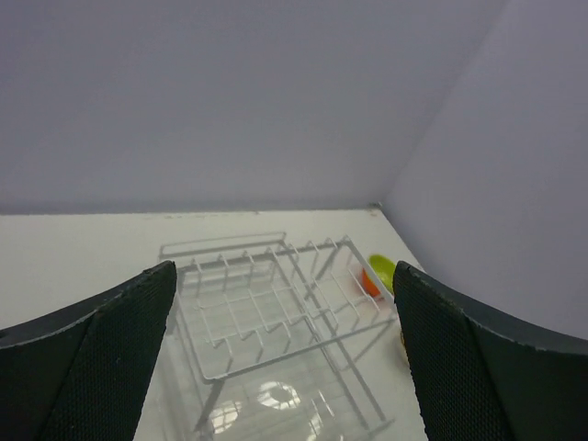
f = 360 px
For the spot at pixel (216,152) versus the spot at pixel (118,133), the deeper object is the spot at pixel (216,152).
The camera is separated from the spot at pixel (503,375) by 70 millimeters.
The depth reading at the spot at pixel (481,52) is 907 millimeters.
